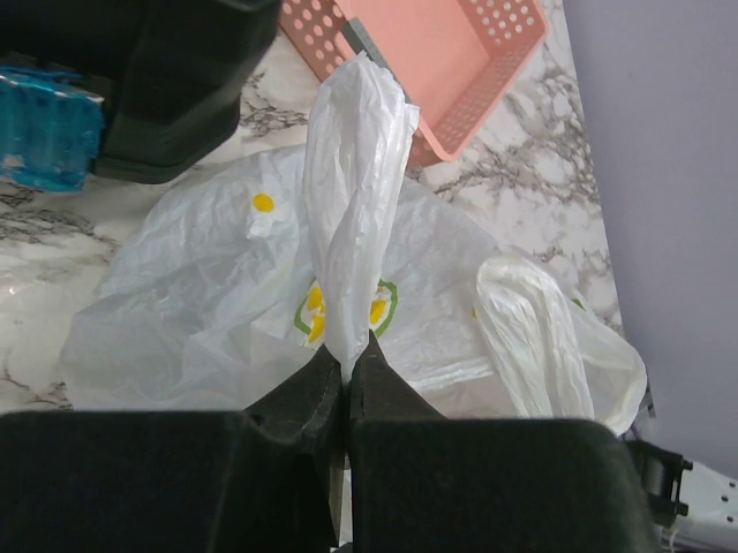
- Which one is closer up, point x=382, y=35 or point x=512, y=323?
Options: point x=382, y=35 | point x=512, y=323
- point x=512, y=323
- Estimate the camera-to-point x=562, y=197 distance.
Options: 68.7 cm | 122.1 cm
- 68.7 cm
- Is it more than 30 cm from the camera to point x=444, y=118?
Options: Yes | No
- Yes
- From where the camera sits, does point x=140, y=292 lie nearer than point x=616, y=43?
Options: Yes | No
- Yes
